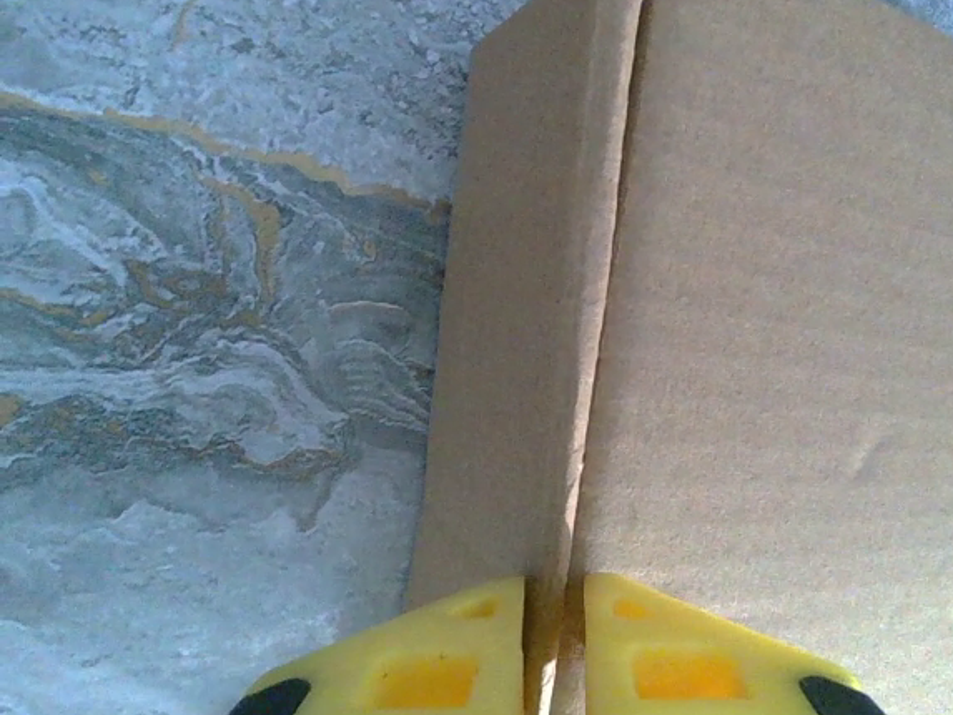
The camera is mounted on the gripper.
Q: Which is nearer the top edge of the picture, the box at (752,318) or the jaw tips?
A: The box at (752,318) is nearer the top of the picture than the jaw tips.
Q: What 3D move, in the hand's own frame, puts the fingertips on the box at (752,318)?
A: It's 32mm right, 34mm up and 29mm forward.
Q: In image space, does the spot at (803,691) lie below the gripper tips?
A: Yes.
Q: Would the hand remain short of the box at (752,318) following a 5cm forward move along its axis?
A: No
